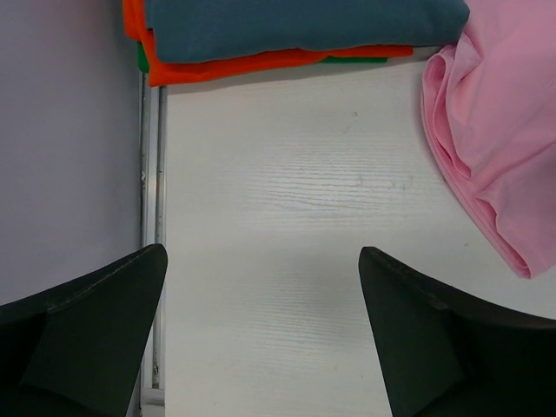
please estimate depth for the pink t-shirt near (495,130)
Use cm. Round it.

30 centimeters

Estimate how far from the lens pixel (328,134) is. Use cm. Round it.

33 centimeters

By how much does the camera's distance to pixel (125,69) exceed its distance to the folded orange t-shirt near (226,65)? Use cm. Round it.

6 centimeters

Measure how far the folded orange t-shirt near (226,65) and the pink t-shirt near (495,130) are from each other. Use cm. Round it.

25 centimeters

Estimate the distance between the camera and pixel (422,195). Use cm. Round it.

32 centimeters

Pixel (493,122) — depth? Use cm. Round it.

30 centimeters

Next, the distance between pixel (56,215) and pixel (493,122). Use cm. Round it.

39 centimeters

depth from camera for pixel (285,133)
Use cm. Round it.

34 centimeters

